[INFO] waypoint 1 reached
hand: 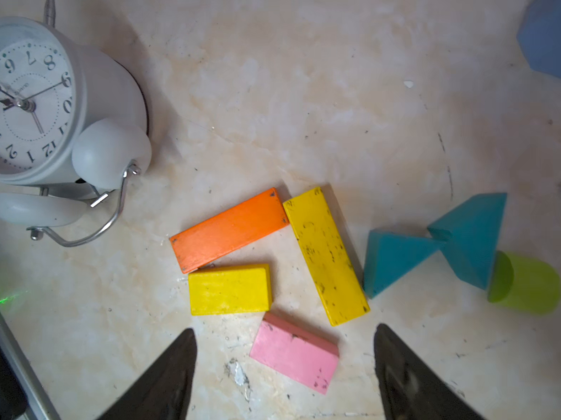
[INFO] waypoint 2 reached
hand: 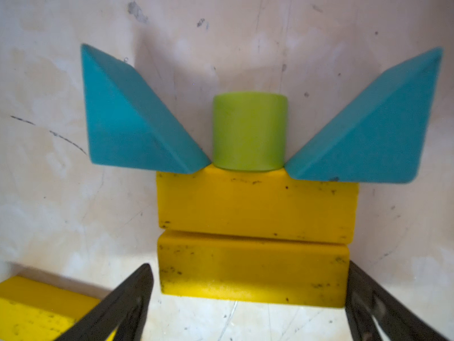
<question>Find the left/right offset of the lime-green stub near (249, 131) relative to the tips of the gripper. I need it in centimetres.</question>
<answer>0.2 cm to the right.</answer>
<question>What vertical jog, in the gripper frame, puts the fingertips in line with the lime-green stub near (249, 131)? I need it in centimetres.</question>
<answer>6.5 cm up.</answer>
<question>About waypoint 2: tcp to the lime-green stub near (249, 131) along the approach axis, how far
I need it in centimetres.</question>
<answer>1.6 cm.</answer>
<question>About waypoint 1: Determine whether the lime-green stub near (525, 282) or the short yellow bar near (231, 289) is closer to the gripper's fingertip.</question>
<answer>The short yellow bar.</answer>
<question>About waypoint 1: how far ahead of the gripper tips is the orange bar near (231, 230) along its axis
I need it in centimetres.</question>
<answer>9.2 cm.</answer>
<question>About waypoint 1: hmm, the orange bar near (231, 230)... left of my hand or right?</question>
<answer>Left.</answer>
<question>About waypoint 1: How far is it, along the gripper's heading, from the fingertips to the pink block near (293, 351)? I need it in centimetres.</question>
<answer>4.9 cm.</answer>
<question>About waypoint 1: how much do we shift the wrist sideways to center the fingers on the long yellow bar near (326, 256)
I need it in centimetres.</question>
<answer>3.2 cm to the right.</answer>
